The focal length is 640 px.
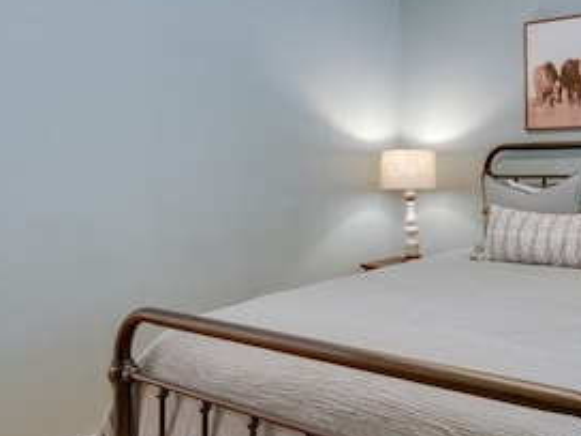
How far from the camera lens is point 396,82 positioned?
4.17 meters

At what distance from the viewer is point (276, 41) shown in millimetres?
3386

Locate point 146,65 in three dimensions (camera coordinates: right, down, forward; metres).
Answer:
(-0.61, -0.67, 2.81)

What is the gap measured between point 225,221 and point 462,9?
2063 millimetres

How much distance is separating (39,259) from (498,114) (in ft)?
8.67

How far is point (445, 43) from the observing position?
397cm

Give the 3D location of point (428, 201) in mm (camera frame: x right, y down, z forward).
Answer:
(927, -111, 4127)

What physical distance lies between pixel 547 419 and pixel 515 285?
50.5 inches

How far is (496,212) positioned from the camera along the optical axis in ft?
10.0

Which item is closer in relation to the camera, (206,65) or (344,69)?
(206,65)

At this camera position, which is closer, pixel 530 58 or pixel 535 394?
pixel 535 394

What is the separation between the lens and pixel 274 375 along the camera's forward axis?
152cm

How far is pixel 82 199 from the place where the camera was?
2628mm

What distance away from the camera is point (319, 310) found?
1993 millimetres

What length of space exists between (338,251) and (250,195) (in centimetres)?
80

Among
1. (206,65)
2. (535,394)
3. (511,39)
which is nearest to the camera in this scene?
(535,394)

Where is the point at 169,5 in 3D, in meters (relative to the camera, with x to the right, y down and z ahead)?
(-0.53, -0.96, 2.88)

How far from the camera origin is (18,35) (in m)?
2.42

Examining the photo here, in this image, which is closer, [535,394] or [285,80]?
[535,394]

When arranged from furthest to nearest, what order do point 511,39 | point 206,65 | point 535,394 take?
point 511,39 > point 206,65 > point 535,394

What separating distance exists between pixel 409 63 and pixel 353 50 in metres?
0.51

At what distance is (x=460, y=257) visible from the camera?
3130 millimetres

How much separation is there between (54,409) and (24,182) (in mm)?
877
